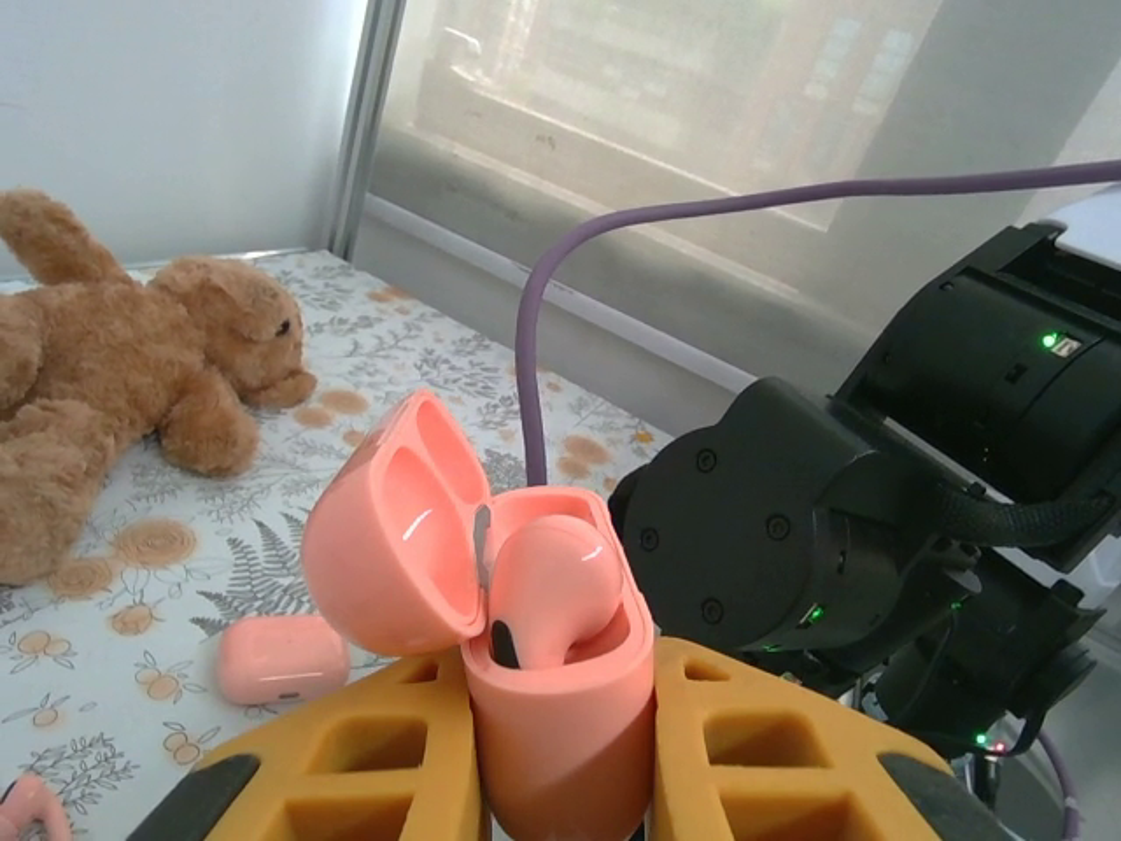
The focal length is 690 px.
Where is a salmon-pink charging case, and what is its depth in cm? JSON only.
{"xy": [368, 526], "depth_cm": 6.5}
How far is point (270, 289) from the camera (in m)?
0.50
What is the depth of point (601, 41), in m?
0.77
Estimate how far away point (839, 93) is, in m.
0.68
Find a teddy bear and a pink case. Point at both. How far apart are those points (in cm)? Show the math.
Teddy bear: at (114, 360), depth ≈ 40.6 cm
Pink case: at (274, 657), depth ≈ 32.0 cm
Offset in the image plane ≈ 19.6 cm
Depth offset = 40.6 - 32.0 = 8.6 cm
Total distance = √(offset in the image plane² + depth offset²) = √(19.6² + 8.6²) = 21.4 cm
